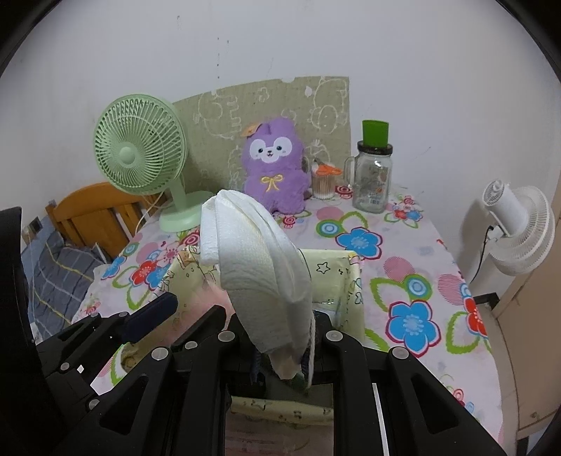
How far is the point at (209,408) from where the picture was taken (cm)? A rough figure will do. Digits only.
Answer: 4
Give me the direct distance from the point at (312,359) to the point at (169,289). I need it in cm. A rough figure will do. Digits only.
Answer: 19
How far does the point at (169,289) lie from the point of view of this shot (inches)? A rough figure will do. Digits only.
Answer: 8
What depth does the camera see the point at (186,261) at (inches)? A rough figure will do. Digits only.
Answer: 9
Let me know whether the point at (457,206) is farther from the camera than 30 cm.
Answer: Yes
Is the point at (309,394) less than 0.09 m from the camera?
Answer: No
